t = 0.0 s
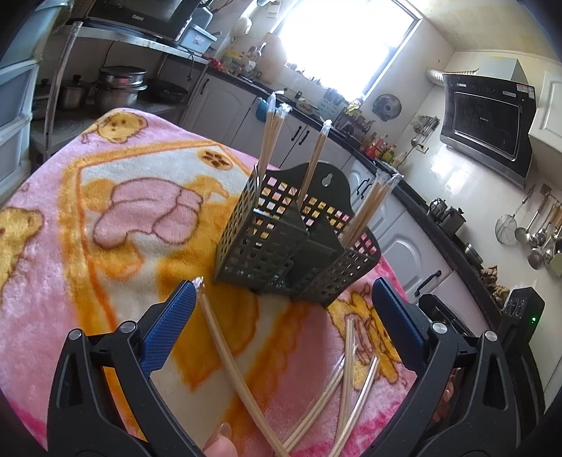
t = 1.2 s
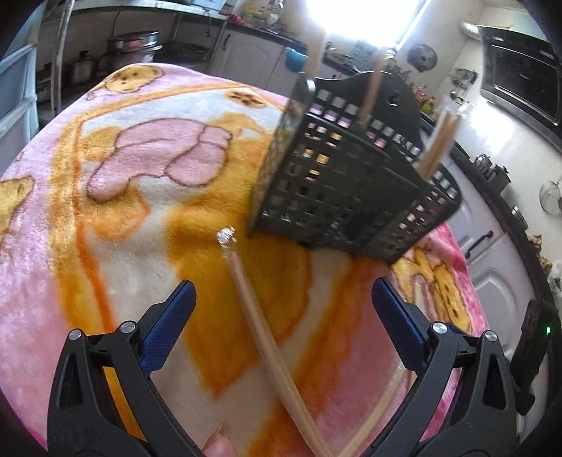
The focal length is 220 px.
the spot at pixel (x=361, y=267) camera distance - 0.204 meters
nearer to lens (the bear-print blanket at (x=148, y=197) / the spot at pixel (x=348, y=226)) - the bear-print blanket at (x=148, y=197)
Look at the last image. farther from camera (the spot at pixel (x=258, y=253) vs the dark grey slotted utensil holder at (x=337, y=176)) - the spot at pixel (x=258, y=253)
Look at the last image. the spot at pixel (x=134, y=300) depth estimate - 0.105 meters
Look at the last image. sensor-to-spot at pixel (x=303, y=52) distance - 1.044 meters
